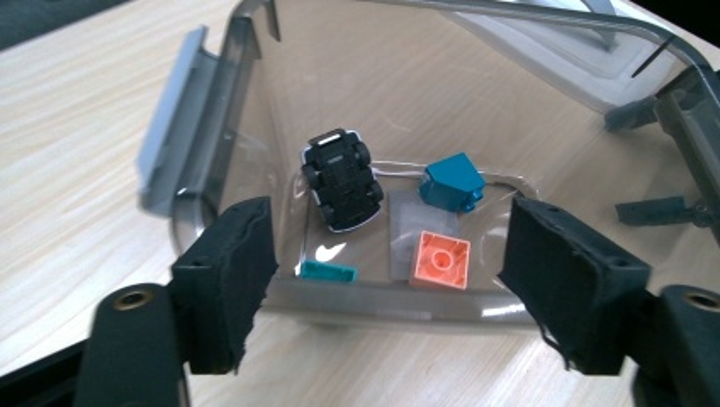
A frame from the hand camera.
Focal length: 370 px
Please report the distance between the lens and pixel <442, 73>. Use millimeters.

Its depth is about 228 millimeters.

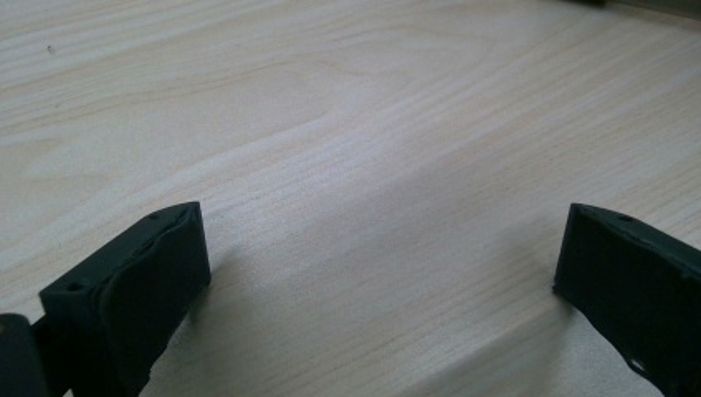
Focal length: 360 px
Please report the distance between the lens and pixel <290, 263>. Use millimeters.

Its depth is about 97 millimeters.

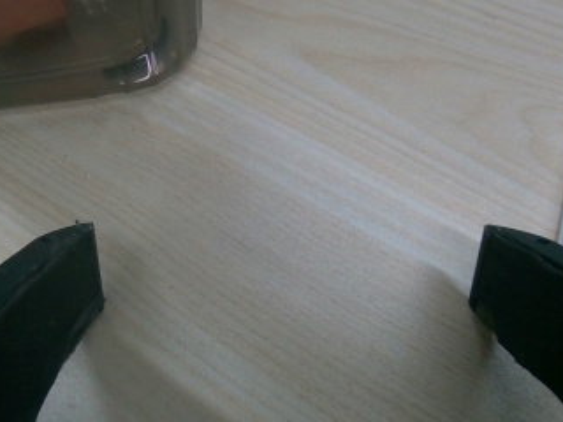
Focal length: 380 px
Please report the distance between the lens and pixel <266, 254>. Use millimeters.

Its depth is about 104 millimeters.

